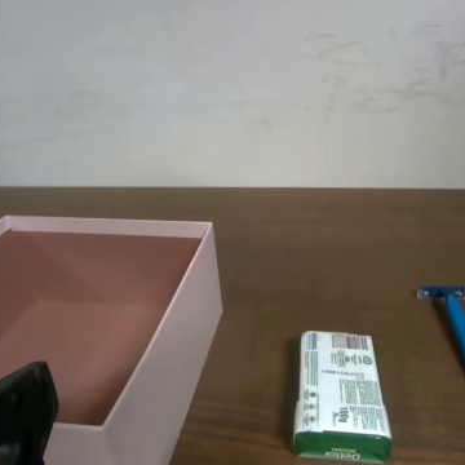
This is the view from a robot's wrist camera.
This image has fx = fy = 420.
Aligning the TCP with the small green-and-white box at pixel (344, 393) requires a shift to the right.
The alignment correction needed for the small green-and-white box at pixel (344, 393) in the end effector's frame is 5.5 centimetres right and 13.2 centimetres down.
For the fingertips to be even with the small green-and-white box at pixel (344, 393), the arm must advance 12.7 centimetres.
